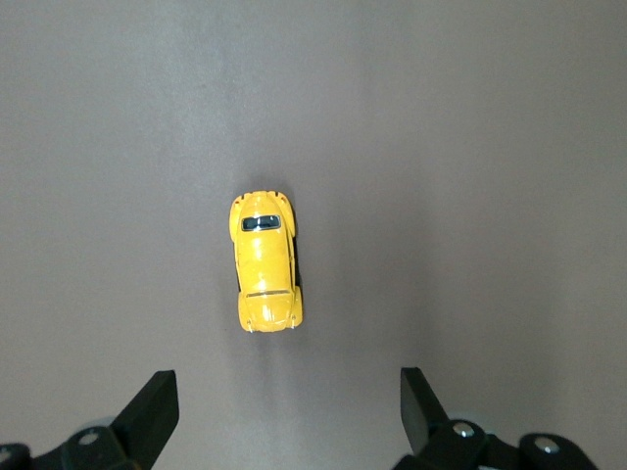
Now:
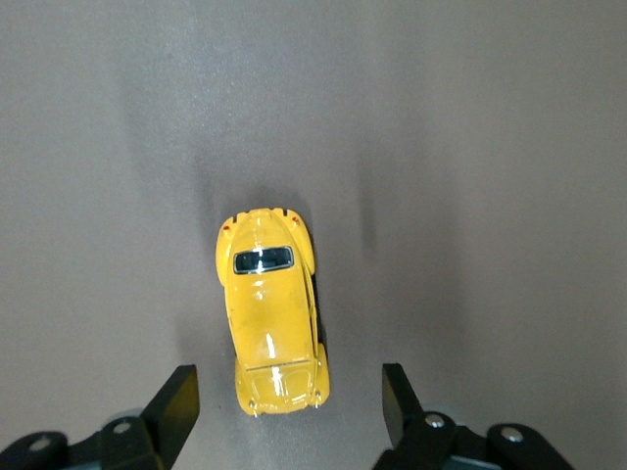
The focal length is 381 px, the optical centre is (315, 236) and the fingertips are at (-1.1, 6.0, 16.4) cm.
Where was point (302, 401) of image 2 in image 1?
[282, 325]
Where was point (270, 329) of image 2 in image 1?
[263, 268]
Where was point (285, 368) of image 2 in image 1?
[272, 297]
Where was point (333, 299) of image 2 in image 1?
[308, 255]
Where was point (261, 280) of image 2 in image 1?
[258, 236]
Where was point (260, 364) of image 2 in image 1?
[255, 292]
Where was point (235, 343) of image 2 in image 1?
[239, 276]
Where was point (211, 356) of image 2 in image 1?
[221, 288]
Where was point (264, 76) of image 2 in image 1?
[266, 102]
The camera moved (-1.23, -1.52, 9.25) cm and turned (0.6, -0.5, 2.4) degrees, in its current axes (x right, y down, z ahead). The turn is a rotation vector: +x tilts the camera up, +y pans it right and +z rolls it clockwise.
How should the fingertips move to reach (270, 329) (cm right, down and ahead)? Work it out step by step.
Match in image 1: (263, 268)
Lens distortion: small
Corrected for the turn = (263, 268) rotated by (-0.6, 0.5, -2.4) degrees = (268, 274)
Shift in y = 274 - 329 = -55 px
Pixels from centre = 274 - 236 = 38 px
Depth = (focal length × move down - pixels from centre × move ahead) / shift = (381 × (-1.52) - 38 × 9.25) / (-55) = (-579.12 - 351.5) / (-55) = -930.62 / (-55) = 16.9 cm
Right of the camera = (x - centre x) × depth / focal length = (270 - 315) × 16.9 / 381 = -2.0 cm
Down from the camera = (y - centre y) × depth / focal length = (329 - 236) × 16.9 / 381 = 4.1 cm
From the fingertips = (right, down, depth) - fingertips = (-2.0, 4.1, 16.9) - (-1.1, 6.0, 16.4) = (-0.9, -1.9, 0.5) cm
Between the fingers? maybe
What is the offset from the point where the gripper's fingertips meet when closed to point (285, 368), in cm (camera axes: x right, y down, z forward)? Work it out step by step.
Match in image 1: (272, 297)
Lens distortion: small
Corrected for the turn = (272, 297) rotated by (-0.6, 0.5, -2.4) degrees = (278, 303)
Shift in y = 303 - 368 = -65 px
Pixels from centre = 303 - 236 = 67 px
Depth = (focal length × move down - pixels from centre × move ahead) / shift = (381 × (-1.52) - 67 × 9.25) / (-65) = (-579.12 - 619.75) / (-65) = -1198.87 / (-65) = 18.4 cm
Right of the camera = (x - centre x) × depth / focal length = (285 - 315) × 18.4 / 381 = -1.4 cm
Down from the camera = (y - centre y) × depth / focal length = (368 - 236) × 18.4 / 381 = 6.4 cm
From the fingertips = (right, down, depth) - fingertips = (-1.4, 6.4, 18.4) - (-1.1, 6.0, 16.4) = (-0.3, 0.4, 2.0) cm
Between the fingers? no
